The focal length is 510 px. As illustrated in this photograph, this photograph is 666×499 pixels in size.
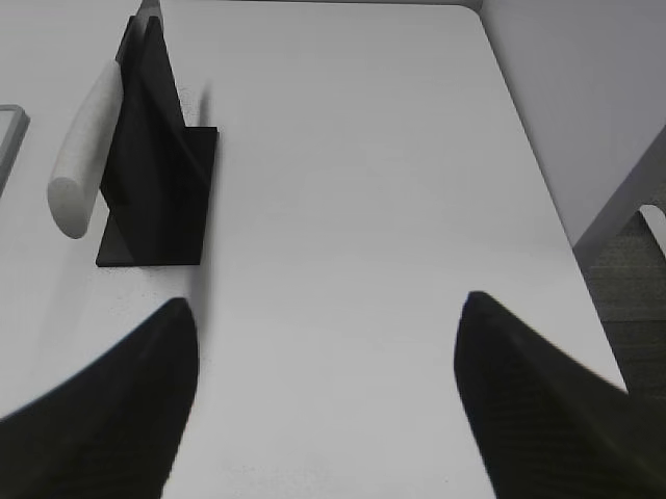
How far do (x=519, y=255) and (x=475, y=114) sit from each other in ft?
0.581

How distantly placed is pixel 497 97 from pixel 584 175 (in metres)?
0.162

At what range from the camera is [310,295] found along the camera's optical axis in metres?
0.406

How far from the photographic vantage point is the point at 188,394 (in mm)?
112

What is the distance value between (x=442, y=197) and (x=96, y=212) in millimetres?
308

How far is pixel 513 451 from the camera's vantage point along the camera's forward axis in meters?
0.091

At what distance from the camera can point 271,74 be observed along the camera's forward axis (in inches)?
22.18

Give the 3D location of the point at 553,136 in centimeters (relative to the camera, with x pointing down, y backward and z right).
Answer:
(-8.9, -48.8, 20.7)

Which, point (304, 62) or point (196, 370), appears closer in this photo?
point (196, 370)

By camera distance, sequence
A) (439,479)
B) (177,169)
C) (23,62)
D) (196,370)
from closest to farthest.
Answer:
(196,370), (439,479), (177,169), (23,62)

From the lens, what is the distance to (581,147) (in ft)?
1.453

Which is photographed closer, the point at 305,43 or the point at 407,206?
the point at 407,206

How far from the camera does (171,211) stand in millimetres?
435

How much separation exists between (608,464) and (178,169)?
417 mm

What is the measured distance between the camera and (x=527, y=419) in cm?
8.5

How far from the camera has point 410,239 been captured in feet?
1.457

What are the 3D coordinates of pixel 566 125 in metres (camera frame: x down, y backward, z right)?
(-0.095, -0.465, 0.209)
